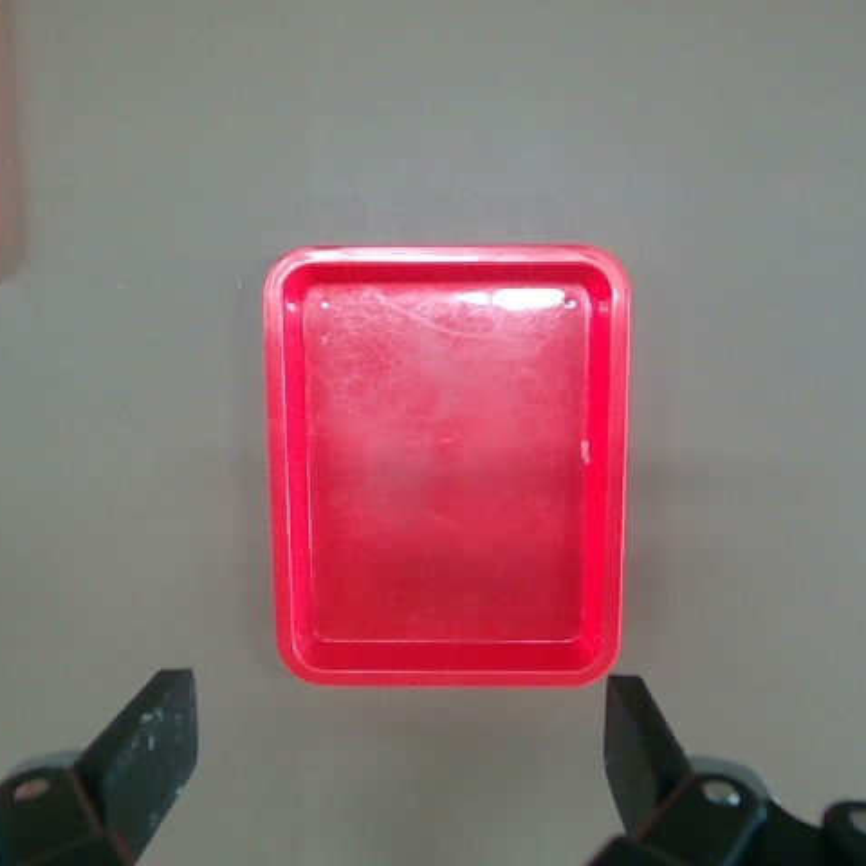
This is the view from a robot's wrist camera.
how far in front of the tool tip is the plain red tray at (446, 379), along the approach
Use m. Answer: 0.387
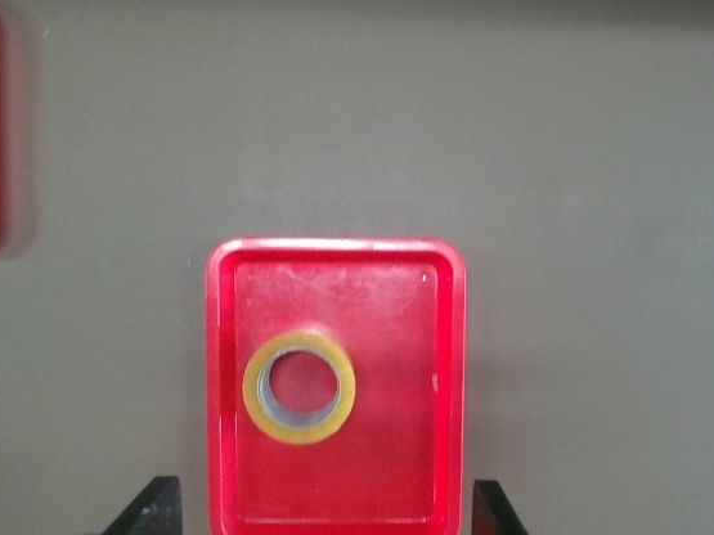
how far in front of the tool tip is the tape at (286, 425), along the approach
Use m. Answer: 0.326
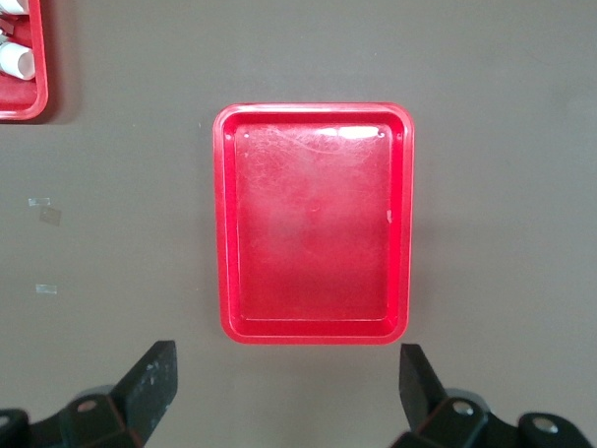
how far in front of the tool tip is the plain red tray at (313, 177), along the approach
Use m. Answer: 0.385
